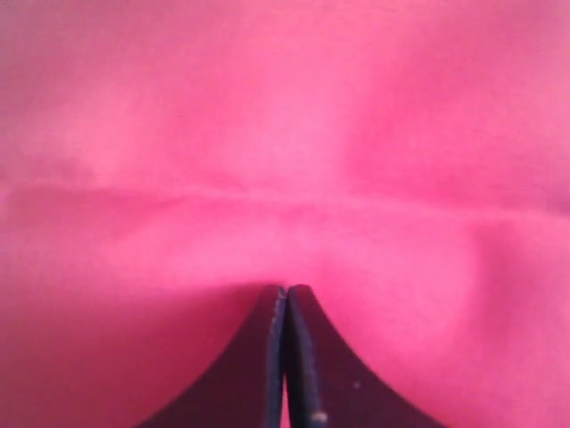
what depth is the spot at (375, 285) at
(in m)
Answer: ~0.124 m.
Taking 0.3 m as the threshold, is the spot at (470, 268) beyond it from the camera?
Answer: No.
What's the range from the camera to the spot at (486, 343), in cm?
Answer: ~11.8 cm.
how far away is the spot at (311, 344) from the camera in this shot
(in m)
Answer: ~0.086 m.
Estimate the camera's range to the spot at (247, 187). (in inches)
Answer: ~5.2 in.
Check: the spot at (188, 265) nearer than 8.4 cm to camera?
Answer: No.
